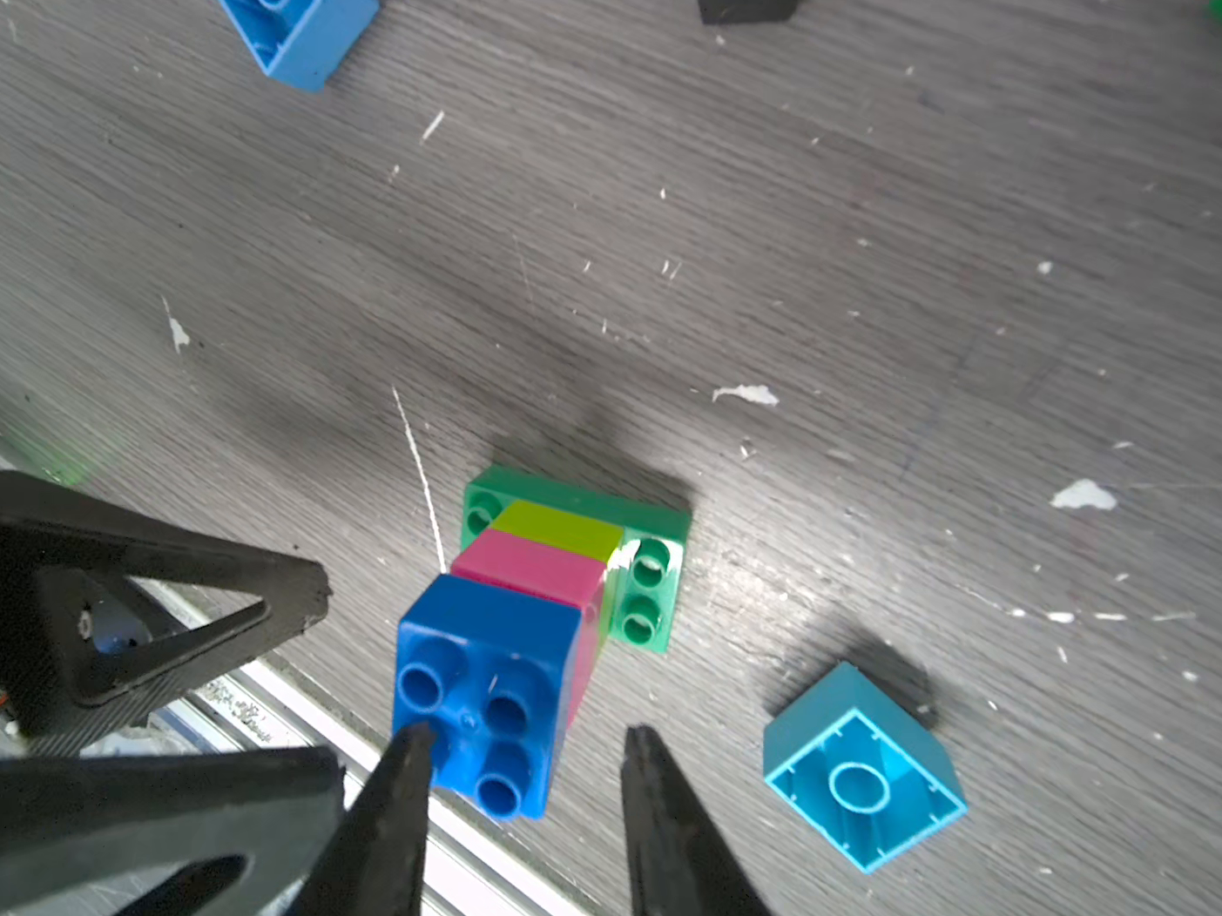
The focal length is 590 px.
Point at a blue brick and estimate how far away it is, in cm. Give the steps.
Location: (487, 676)
Edge pixels: (396, 677), (567, 721)
Size in the image = √((567 − 396)² + (721 − 677)²) = 177 px
Real size ≈ 3.4 cm
Depth = focal length × real size / size in the image = 590 × 3.4 / 177 = 11.3 cm
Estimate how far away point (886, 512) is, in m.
0.15
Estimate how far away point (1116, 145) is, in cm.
11.6
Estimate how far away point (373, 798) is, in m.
0.08
